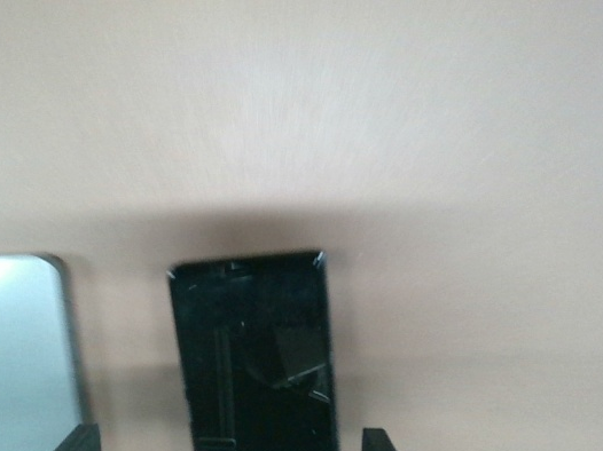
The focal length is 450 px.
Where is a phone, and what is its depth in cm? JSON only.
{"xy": [260, 390], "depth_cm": 20.3}
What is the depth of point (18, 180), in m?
0.206
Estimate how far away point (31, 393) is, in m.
0.222
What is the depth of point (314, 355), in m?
0.198
